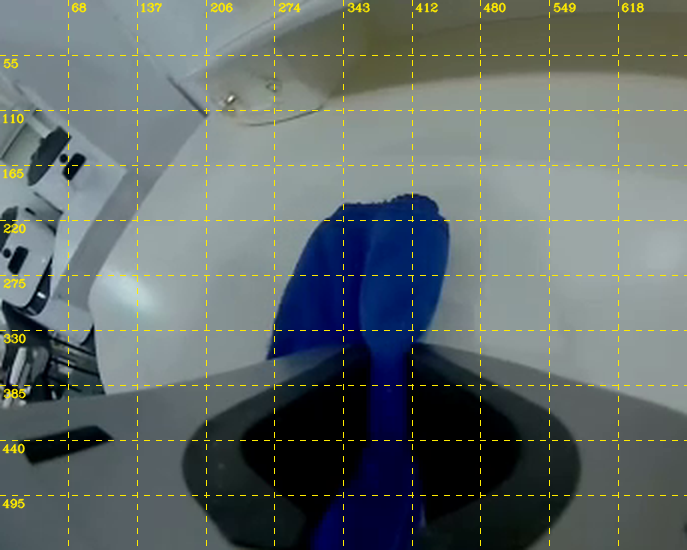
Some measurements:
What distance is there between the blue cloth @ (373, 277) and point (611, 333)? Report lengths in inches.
~3.5 inches

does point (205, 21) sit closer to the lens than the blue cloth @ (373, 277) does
no

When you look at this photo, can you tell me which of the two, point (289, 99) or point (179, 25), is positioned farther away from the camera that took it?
point (179, 25)

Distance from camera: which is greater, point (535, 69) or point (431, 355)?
point (535, 69)

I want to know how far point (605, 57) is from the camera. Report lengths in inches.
~4.2 inches

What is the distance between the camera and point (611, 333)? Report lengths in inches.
~3.3 inches

